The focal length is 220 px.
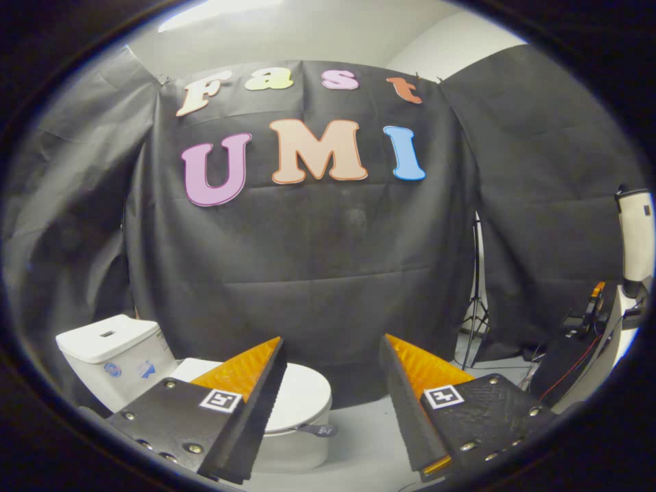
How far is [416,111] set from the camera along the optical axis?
0.91 meters

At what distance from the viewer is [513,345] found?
0.66 m

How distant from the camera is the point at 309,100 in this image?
0.82m

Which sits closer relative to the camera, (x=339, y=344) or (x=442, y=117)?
(x=339, y=344)

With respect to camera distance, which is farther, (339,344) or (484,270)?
(484,270)

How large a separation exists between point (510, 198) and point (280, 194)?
38.52 inches

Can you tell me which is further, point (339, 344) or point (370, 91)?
point (370, 91)

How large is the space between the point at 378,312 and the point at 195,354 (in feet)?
2.47

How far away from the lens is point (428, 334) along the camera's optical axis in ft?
2.59

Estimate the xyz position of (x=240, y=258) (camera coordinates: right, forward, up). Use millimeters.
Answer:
(-308, 743, -48)

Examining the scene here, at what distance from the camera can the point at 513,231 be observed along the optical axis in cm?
72.0

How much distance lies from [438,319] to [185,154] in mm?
1321

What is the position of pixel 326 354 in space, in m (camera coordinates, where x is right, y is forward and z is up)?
(-0.006, 0.724, -0.448)

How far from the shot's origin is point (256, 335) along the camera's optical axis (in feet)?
2.36

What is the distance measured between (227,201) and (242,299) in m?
0.41

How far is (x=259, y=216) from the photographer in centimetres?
75.7

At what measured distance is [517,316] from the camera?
68.2cm

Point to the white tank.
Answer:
(107, 348)
